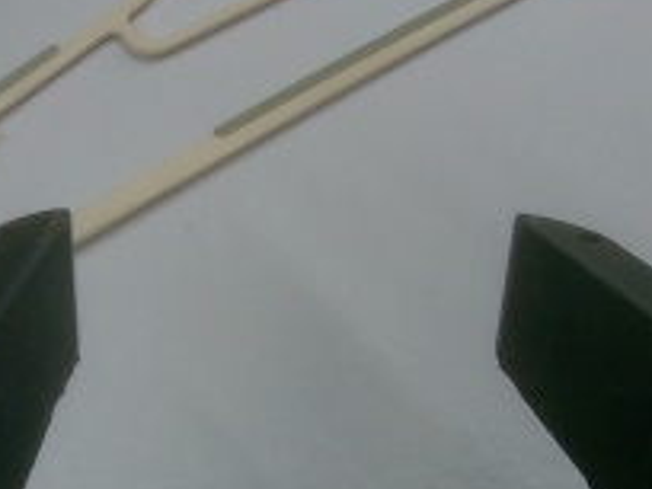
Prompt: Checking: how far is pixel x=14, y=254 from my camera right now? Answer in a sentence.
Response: Looking through the camera, pixel x=14, y=254 is about 81 mm away.

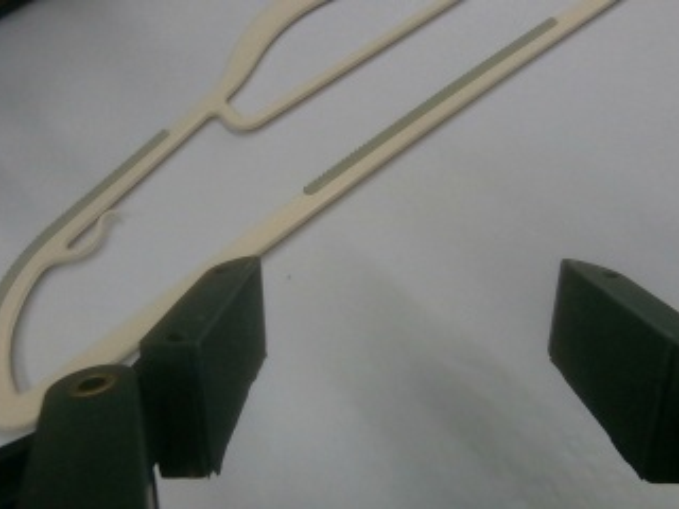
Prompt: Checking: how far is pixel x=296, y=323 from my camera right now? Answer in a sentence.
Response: Looking through the camera, pixel x=296, y=323 is about 166 mm away.

